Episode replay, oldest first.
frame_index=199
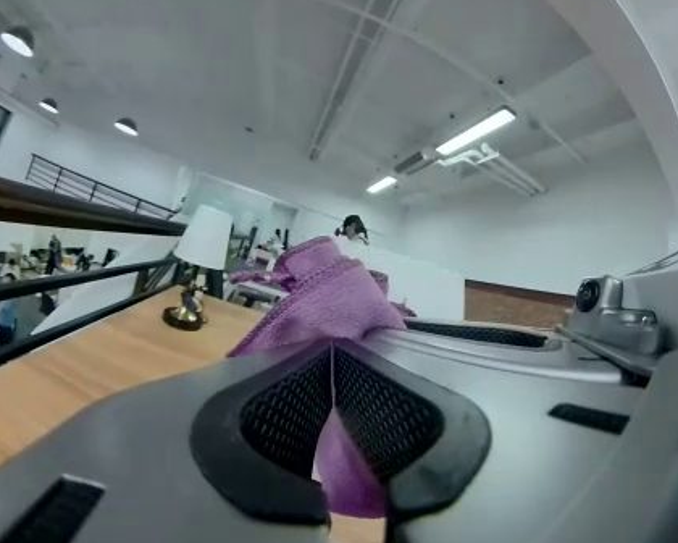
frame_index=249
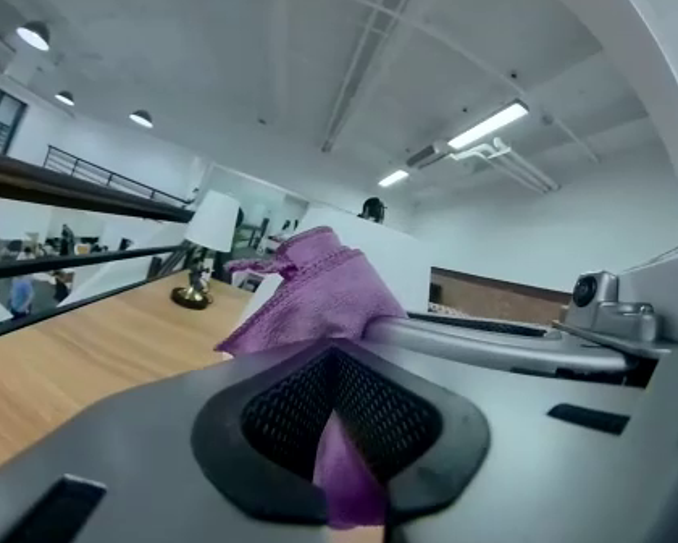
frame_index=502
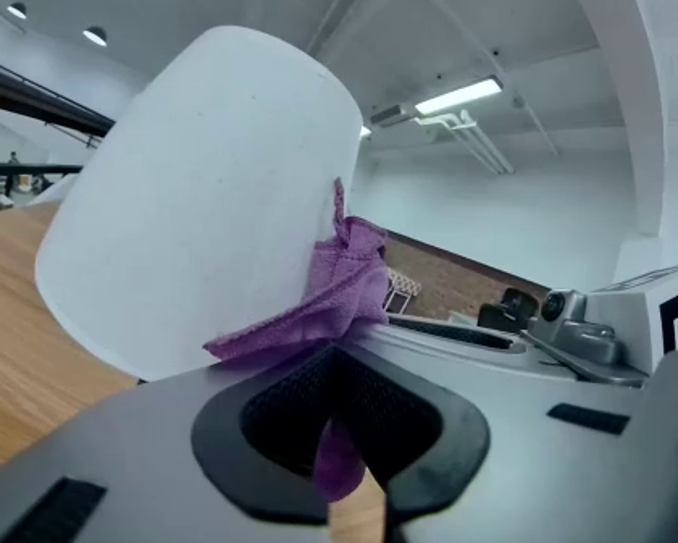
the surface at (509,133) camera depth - 2.65 m
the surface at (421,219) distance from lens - 4.38 m
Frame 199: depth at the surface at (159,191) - 5.10 m
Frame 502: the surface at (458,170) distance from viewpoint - 3.76 m
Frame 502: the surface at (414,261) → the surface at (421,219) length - 0.80 m
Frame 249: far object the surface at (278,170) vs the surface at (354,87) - The surface at (278,170)
